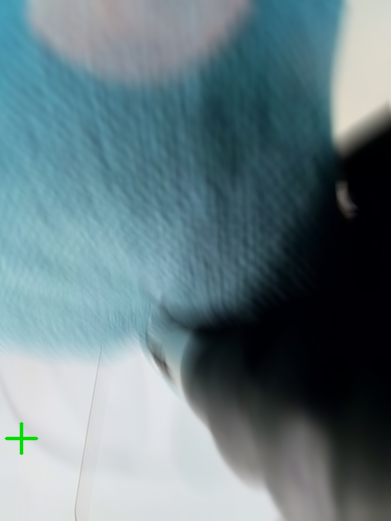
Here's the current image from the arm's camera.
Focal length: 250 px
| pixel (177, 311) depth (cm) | 7.9 |
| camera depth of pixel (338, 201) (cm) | 6.6 |
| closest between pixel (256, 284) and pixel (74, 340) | pixel (256, 284) |
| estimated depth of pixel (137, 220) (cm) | 6.4 |
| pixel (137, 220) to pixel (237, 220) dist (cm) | 2.5 |
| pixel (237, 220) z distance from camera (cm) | 6.1 |
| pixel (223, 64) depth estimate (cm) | 5.4 |
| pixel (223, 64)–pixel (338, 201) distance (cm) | 4.3 |
